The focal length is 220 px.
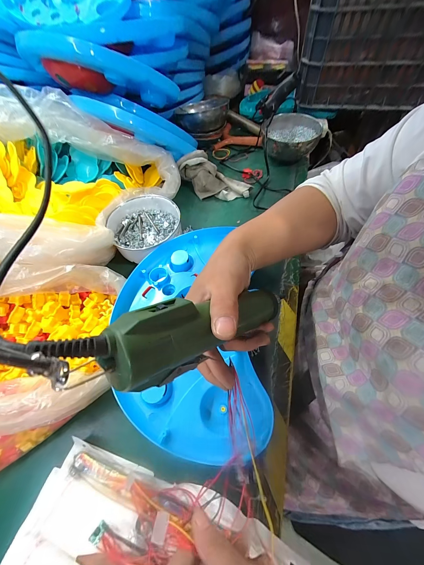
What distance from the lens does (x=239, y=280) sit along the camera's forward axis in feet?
0.662

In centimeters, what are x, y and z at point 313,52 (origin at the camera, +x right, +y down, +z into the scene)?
(24.5, -55.9, 54.4)

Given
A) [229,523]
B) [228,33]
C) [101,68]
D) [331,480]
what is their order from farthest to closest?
[228,33] → [101,68] → [331,480] → [229,523]

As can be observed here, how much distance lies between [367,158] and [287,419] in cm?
33.2

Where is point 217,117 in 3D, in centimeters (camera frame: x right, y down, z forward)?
(1.4, -40.1, 54.7)

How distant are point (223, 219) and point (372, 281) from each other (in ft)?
1.163

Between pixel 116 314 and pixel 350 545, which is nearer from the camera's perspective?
pixel 116 314

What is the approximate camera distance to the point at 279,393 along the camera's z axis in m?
0.311

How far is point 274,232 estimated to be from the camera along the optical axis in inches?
10.85

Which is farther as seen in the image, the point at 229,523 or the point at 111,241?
the point at 111,241

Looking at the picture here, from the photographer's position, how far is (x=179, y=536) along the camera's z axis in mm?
187

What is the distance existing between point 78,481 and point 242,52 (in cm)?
95.0

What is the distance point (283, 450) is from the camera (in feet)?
0.924

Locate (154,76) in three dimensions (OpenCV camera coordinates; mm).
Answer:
(-102, -364, 396)

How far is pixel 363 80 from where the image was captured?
50.9 cm

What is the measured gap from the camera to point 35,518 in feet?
0.795

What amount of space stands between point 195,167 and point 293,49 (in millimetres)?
448

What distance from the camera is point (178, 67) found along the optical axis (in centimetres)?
48.8

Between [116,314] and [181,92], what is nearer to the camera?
[116,314]

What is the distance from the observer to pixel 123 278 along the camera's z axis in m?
0.374

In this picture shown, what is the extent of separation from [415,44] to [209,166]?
0.367m

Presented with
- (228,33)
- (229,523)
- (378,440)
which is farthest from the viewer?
(228,33)

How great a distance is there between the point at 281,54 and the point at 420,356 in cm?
77.4
